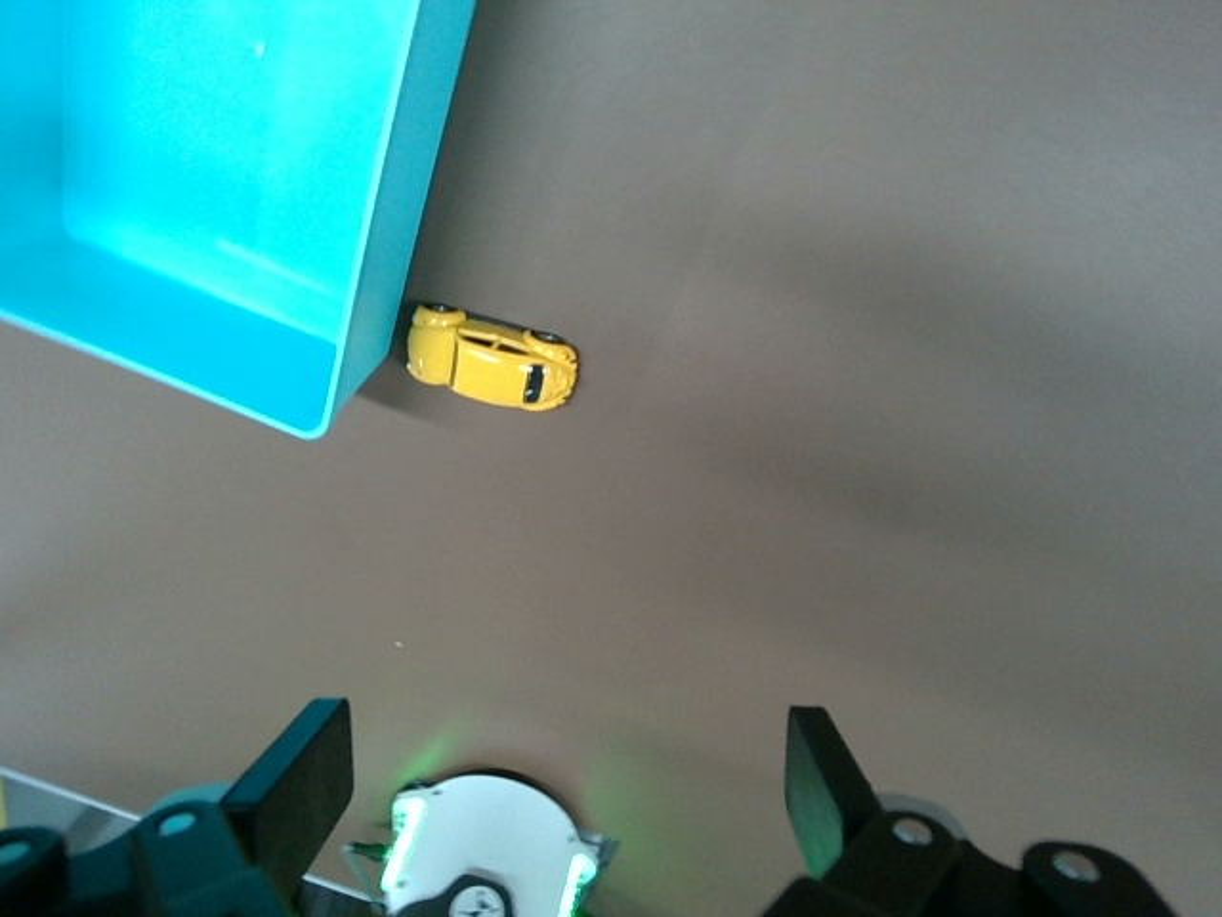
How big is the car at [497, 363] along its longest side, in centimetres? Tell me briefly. Around 10.7 cm, longest side.
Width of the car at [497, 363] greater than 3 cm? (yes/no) yes
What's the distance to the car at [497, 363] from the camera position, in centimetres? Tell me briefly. Approximately 43.7 cm.
